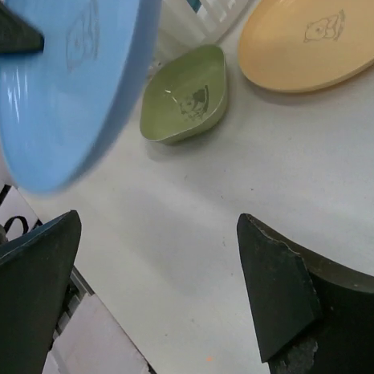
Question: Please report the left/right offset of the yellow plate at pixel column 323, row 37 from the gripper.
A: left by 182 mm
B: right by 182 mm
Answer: B

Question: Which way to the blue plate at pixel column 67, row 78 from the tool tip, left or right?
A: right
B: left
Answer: B

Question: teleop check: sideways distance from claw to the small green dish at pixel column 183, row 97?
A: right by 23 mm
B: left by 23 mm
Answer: A

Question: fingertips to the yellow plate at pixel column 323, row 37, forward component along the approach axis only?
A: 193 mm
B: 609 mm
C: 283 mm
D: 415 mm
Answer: C

